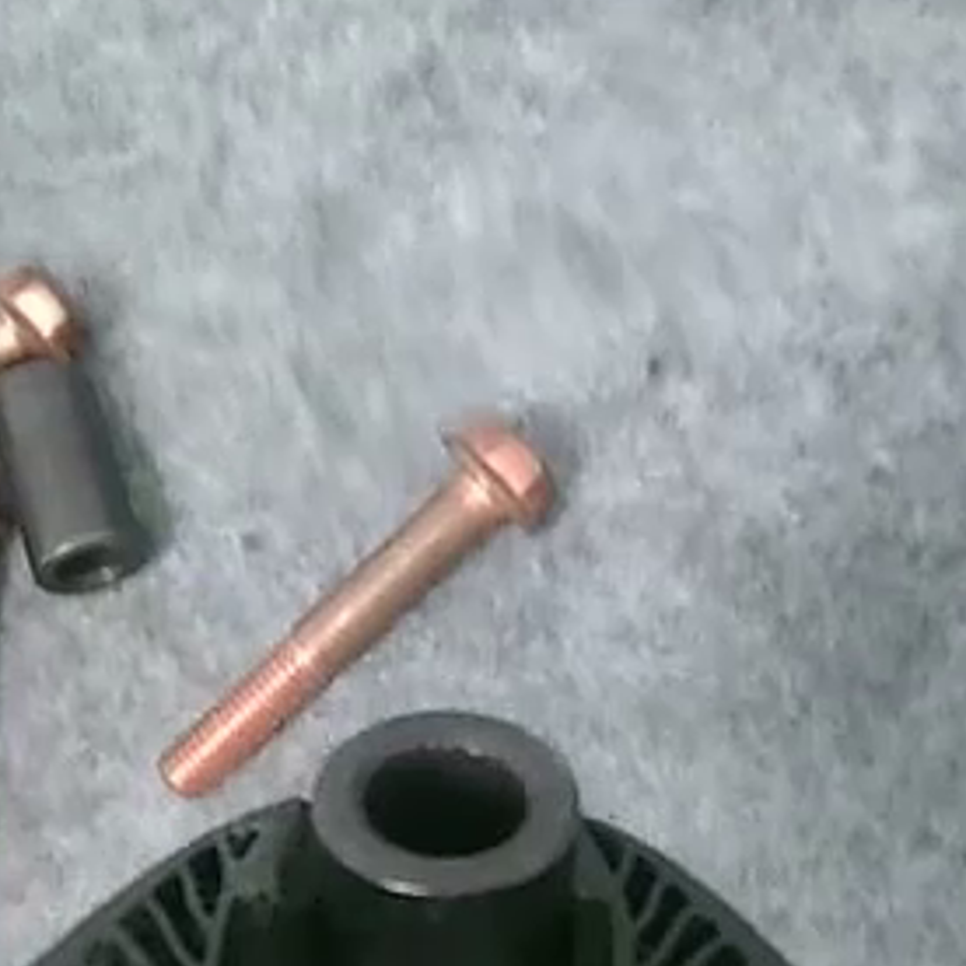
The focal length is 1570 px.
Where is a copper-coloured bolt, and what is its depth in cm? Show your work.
Position in the image: (502, 488)
Edge pixels: (200, 718), (530, 448)
Size in the image = √((530 - 200)² + (718 - 448)²) = 426 px
Actual size ≈ 6.6 cm
Depth = focal length · actual size / size in the image = 1570 · 6.6 / 426 = 24.3 cm
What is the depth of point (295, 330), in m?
0.266
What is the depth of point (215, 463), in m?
0.262
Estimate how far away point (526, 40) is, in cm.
27.4
